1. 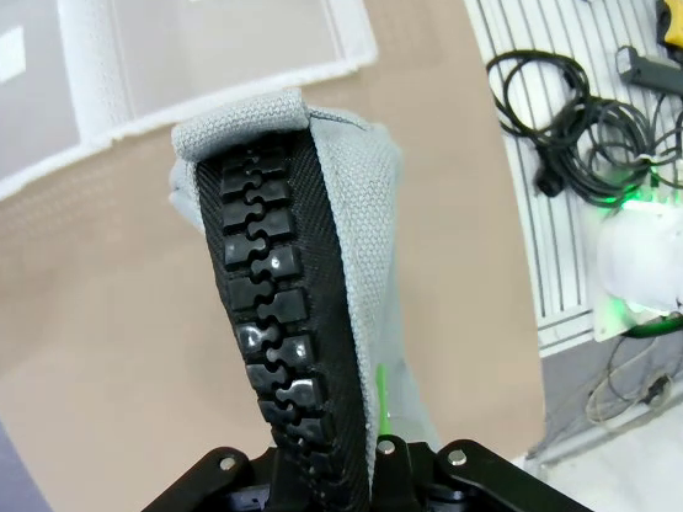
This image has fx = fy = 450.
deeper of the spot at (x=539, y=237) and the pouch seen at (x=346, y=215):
spot at (x=539, y=237)
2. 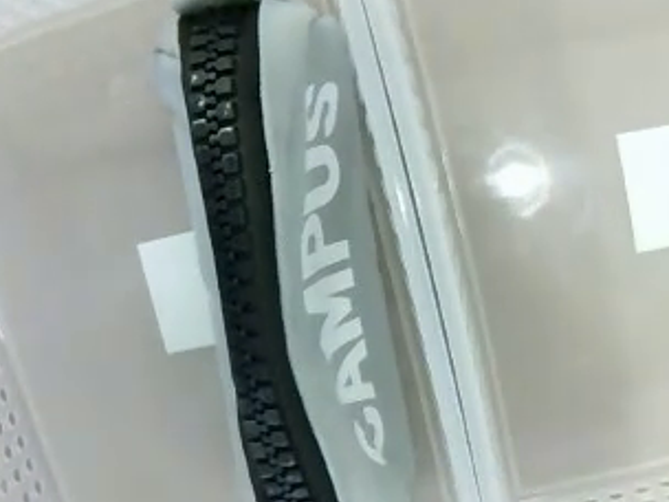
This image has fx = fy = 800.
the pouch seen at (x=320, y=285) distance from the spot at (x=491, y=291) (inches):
4
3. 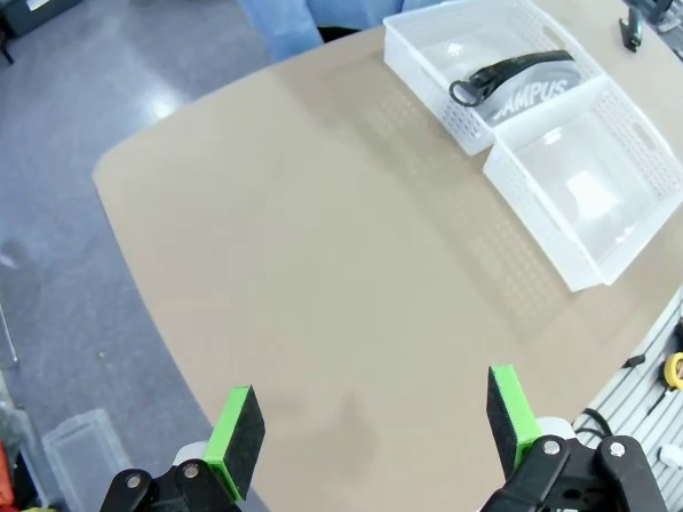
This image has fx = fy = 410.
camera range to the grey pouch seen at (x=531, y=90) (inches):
19
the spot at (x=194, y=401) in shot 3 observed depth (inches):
48
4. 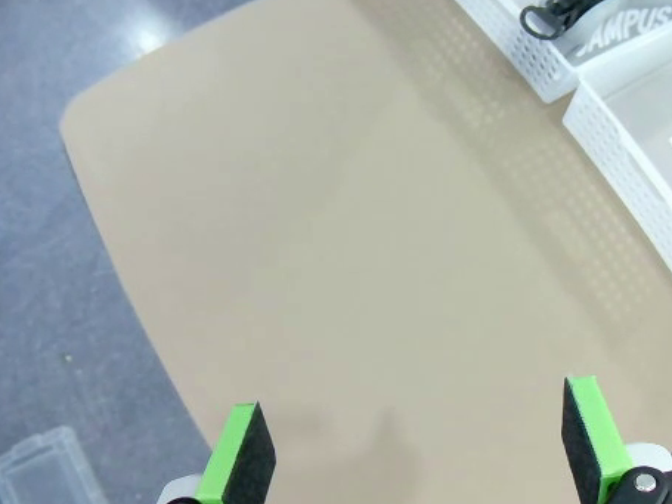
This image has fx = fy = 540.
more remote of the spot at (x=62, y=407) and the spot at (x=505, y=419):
spot at (x=62, y=407)
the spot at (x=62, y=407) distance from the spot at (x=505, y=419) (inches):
49
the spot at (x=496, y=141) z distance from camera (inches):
19
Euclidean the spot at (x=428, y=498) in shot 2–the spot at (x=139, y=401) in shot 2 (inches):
5
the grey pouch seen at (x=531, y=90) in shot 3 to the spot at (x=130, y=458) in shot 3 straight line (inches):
57
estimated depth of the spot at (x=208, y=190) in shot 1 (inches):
3
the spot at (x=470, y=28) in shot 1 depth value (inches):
14
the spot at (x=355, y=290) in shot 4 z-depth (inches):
17
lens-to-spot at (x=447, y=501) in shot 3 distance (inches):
15
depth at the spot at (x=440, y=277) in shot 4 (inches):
17
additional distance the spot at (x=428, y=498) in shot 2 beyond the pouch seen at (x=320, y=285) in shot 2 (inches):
3
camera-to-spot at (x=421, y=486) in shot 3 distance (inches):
15
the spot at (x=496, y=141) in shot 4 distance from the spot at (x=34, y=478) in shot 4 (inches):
54
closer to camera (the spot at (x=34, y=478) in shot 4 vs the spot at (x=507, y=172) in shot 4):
spot at (x=507, y=172) in shot 4
